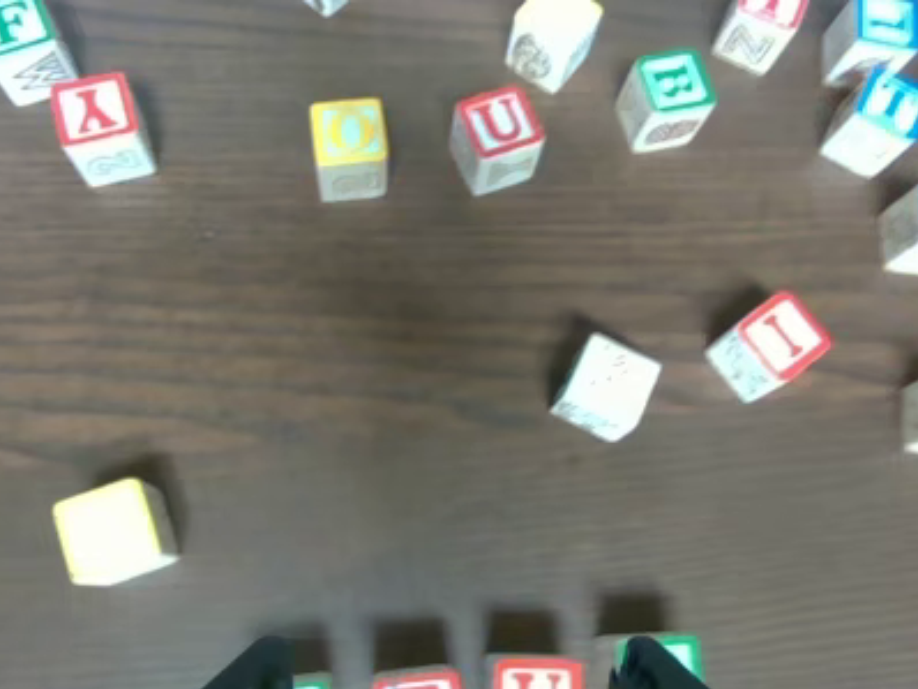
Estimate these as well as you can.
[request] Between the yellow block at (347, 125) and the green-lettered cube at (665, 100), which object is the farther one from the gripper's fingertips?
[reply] The green-lettered cube
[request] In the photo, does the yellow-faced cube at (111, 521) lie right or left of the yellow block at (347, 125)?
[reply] Left
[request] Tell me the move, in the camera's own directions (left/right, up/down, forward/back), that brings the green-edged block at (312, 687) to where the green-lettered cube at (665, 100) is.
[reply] Right 142 mm, up 232 mm and forward 71 mm
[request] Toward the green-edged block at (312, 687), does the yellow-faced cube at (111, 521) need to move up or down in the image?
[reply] Down
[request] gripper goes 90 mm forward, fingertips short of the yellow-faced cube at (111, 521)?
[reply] Yep
